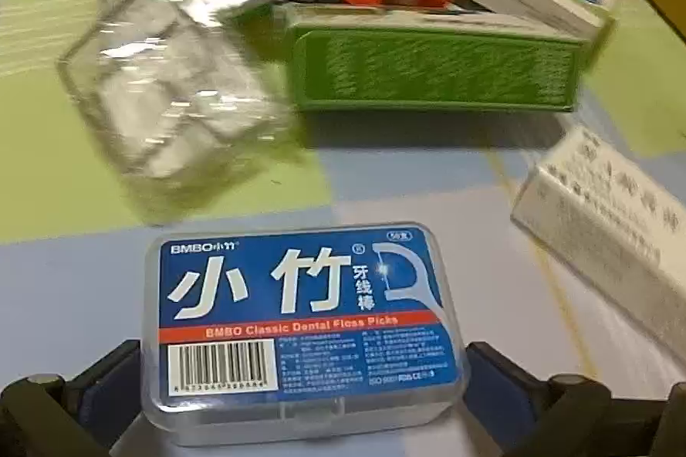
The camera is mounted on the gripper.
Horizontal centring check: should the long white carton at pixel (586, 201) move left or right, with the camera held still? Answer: Left
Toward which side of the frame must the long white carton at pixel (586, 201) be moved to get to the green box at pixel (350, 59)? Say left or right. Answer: Left
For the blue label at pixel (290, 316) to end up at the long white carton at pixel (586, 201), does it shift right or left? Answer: Right
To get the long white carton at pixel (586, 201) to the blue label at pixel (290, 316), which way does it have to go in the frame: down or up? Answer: Down
